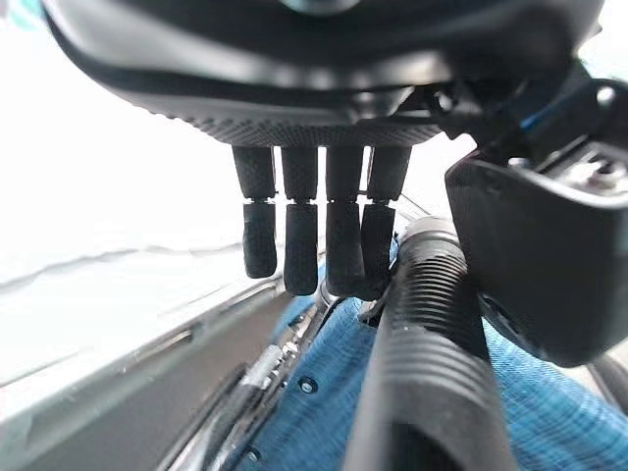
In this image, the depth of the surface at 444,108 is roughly 6.4 cm.
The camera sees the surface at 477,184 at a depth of 6.3 cm.
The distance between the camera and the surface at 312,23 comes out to 4.4 cm.
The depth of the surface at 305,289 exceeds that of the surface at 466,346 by 6.3 cm.
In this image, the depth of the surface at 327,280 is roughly 12.3 cm.
